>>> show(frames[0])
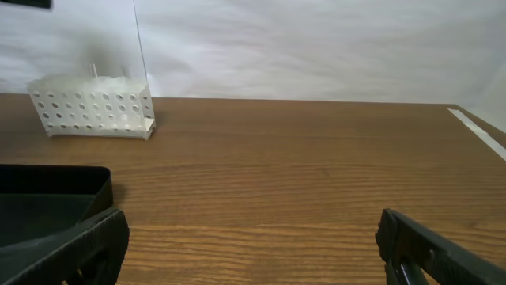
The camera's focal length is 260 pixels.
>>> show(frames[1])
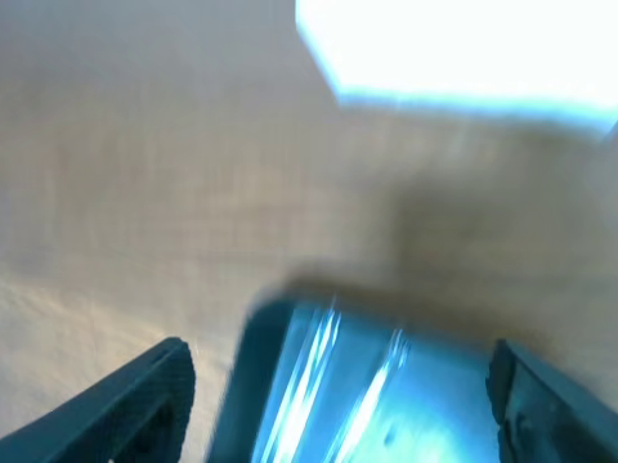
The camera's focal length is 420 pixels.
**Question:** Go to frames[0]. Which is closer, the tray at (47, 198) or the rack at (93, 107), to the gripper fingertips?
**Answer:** the tray

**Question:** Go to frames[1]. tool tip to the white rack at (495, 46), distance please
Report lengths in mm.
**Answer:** 200 millimeters

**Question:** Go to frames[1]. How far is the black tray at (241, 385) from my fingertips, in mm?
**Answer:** 178 millimeters

